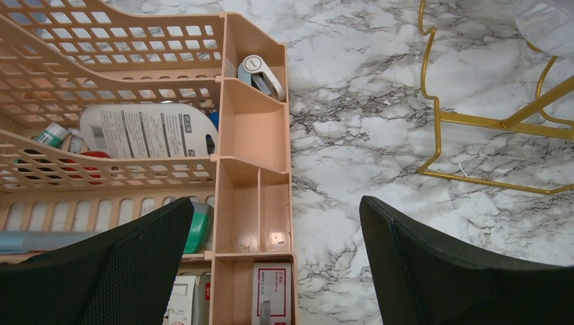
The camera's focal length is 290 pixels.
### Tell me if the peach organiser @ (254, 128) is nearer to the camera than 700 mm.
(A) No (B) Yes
B

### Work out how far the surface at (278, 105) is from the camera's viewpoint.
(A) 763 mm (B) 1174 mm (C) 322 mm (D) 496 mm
C

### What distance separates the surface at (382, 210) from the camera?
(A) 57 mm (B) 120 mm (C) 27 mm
B

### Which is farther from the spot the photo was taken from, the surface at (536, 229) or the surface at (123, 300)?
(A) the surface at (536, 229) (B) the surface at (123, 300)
A

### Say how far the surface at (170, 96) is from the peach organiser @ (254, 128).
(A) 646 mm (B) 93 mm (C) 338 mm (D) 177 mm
B

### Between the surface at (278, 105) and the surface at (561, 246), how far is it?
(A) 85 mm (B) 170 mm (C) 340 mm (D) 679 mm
C

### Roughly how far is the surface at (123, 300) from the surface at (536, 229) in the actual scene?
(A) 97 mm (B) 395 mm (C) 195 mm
B

